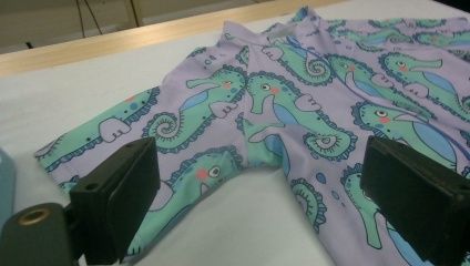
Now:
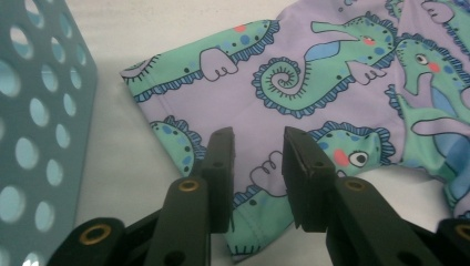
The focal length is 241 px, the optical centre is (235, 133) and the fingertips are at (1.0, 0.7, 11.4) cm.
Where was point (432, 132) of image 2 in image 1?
[262, 138]
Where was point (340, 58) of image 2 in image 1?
[207, 102]
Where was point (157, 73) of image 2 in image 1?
[64, 147]
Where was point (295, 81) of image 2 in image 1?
[174, 126]
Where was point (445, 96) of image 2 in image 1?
[283, 107]
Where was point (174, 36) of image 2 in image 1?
[79, 118]
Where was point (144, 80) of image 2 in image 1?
[53, 154]
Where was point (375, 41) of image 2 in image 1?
[232, 83]
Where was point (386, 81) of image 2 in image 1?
[238, 111]
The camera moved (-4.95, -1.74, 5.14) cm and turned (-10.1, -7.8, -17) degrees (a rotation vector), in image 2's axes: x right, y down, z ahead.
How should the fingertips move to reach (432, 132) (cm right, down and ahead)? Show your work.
Same point in image 1: (262, 138)
Lens distortion: small
With the camera's turn undone = (262, 138) rotated by (10.1, 7.8, 17) degrees = (300, 108)
Disparity in x = 300 − 432 = -132 px
Pixels from centre = 300 − 235 = 65 px
Depth = (focal length × move right − pixels from centre × move ahead) ÷ disparity = (241 × (-4.95) − 65 × 5.14) ÷ (-132) = (-1192.95 − 334.1) ÷ (-132) = -1527.05 ÷ (-132) = 11.6 cm
Right of the camera = (x − centre x) × depth ÷ focal length = (432 − 235) × 11.6 ÷ 241 = 9.5 cm
Down from the camera = (y − centre y) × depth ÷ focal length = (132 − 133) × 11.6 ÷ 241 = 0.0 cm
From the fingertips = (right, down, depth) − fingertips = (9.5, 0.0, 11.6) − (1.0, 0.7, 11.4) = (8.5, -0.7, 0.2) cm
Between the fingers? no
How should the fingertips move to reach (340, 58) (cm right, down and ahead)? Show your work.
Same point in image 1: (207, 102)
Lens distortion: small
With the camera's turn undone = (207, 102) rotated by (10.1, 7.8, 17) degrees = (256, 56)
Disparity in x = 256 − 340 = -84 px
Pixels from centre = 256 − 235 = 21 px
Depth = (focal length × move right − pixels from centre × move ahead) ÷ disparity = (241 × (-4.95) − 21 × 5.14) ÷ (-84) = (-1192.95 − 107.94) ÷ (-84) = -1300.89 ÷ (-84) = 15.5 cm
Right of the camera = (x − centre x) × depth ÷ focal length = (340 − 235) × 15.5 ÷ 241 = 6.8 cm
Down from the camera = (y − centre y) × depth ÷ focal length = (58 − 133) × 15.5 ÷ 241 = -4.8 cm
From the fingertips = (right, down, depth) − fingertips = (6.8, -4.8, 15.5) − (1.0, 0.7, 11.4) = (5.8, -5.5, 4.1) cm
Between the fingers? no
